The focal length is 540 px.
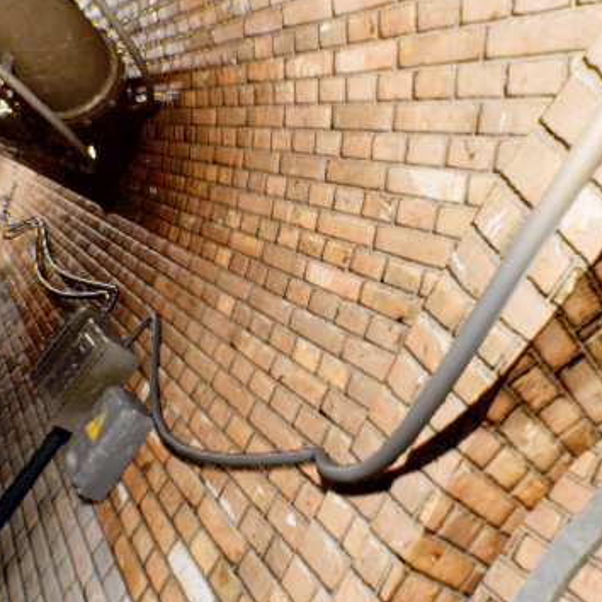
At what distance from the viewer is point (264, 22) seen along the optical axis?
211cm

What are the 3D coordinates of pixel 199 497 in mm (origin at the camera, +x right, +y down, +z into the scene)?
(-374, 706, 2046)

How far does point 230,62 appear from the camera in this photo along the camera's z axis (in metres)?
2.41

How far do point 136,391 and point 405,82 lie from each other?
191cm

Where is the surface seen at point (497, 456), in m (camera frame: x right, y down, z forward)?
(0.44, 0.35, 1.29)

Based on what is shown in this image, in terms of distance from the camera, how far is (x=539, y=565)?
1377 mm

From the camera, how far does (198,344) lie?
8.12 feet

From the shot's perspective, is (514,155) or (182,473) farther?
(182,473)

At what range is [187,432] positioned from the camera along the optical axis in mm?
2261

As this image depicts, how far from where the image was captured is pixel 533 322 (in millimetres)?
1139

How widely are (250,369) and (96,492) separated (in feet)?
2.99

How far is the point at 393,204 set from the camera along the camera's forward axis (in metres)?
1.67

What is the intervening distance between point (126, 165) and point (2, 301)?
2229 mm

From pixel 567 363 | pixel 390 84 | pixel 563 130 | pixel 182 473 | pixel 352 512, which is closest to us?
pixel 563 130

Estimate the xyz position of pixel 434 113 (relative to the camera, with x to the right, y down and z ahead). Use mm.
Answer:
(376, -538, 1515)

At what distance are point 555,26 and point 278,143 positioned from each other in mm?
1192

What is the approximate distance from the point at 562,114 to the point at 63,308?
360 centimetres

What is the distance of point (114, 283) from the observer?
3.45m

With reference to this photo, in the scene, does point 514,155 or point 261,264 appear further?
point 261,264

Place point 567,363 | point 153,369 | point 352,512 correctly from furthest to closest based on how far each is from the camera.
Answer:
point 153,369
point 352,512
point 567,363

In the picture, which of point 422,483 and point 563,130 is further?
point 422,483

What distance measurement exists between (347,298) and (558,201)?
3.47 ft

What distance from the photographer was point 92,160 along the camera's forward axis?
2697 millimetres
